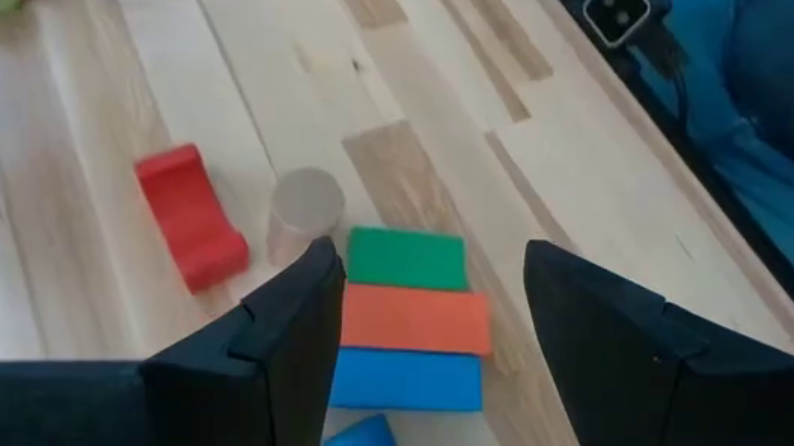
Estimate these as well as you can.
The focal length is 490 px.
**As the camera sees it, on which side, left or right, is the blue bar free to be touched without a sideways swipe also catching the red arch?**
right

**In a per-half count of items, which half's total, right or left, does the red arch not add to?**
right

